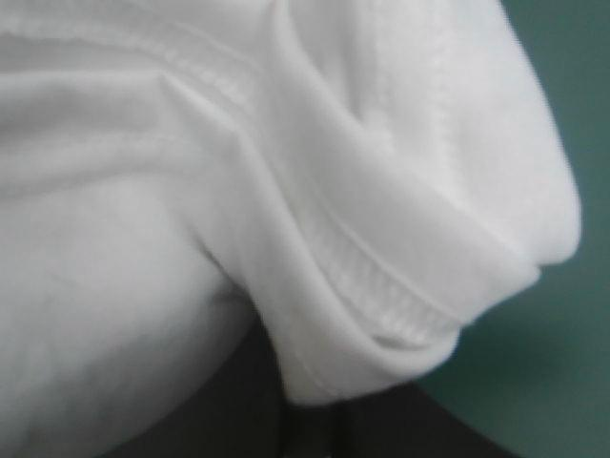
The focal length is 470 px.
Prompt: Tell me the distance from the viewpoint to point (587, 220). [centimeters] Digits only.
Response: 12.4

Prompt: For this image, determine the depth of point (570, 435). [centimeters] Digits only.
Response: 12.6

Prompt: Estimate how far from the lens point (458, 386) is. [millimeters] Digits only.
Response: 129

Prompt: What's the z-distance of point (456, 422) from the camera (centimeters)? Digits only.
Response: 6.9

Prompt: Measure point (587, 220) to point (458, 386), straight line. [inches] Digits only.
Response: 2.2

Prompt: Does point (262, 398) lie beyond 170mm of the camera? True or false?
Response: false

